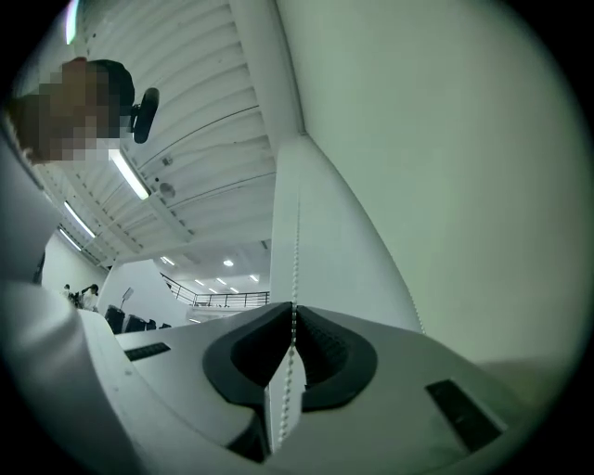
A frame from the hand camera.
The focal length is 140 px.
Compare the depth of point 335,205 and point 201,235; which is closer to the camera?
Point 335,205, it seems.
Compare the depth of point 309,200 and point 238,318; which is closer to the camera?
Point 238,318, it seems.
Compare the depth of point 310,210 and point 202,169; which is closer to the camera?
Point 310,210, it seems.
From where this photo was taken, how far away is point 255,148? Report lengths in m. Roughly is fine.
Estimated at 1.18 m.
